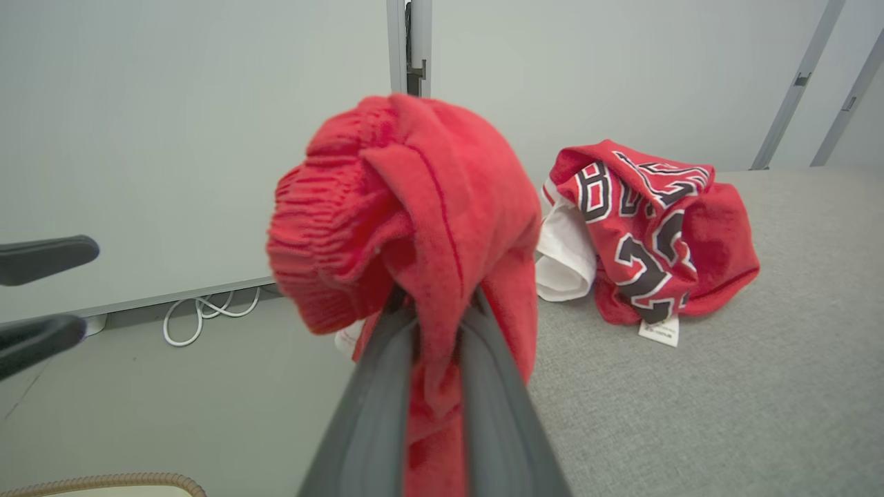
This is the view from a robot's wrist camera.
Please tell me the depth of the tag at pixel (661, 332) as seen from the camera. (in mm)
I'd estimate 238 millimeters.
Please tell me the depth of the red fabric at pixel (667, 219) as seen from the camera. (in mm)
I'd estimate 220 millimeters.
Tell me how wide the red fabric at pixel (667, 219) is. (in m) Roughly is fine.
0.10 meters wide.
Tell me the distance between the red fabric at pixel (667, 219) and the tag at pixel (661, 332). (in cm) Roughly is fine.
roughly 8 centimeters
